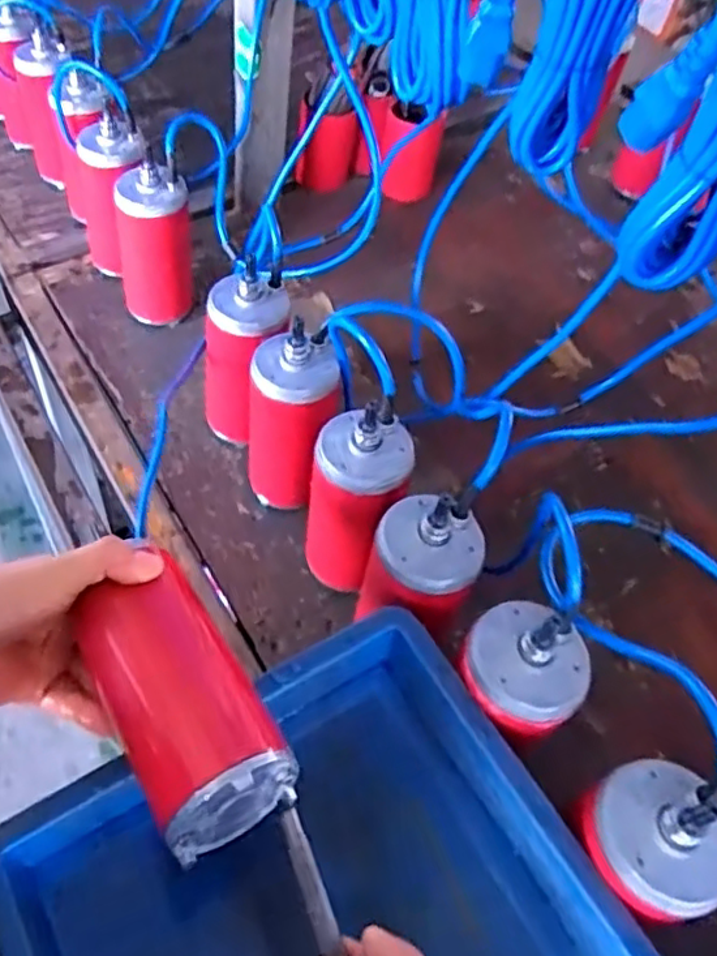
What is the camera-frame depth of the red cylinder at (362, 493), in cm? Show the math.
Edge pixels: (385, 399), (327, 588)
Physical size parallel to the image plane ~ 16.4 cm
Size in pixels = sqrt((385 - 327)**2 + (588 - 399)**2) = 198 px
Focal length ~ 760 px
Distance = focal length * physical size / size in pixels = 760 * 16.4 / 198 = 62.9 cm
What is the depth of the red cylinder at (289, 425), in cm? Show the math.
Edge pixels: (297, 317), (292, 510)
Physical size parallel to the image plane ~ 17.5 cm
Size in pixels = sqrt((297 - 292)**2 + (510 - 317)**2) = 193 px
Distance = focal length * physical size / size in pixels = 760 * 17.5 / 193 = 68.9 cm
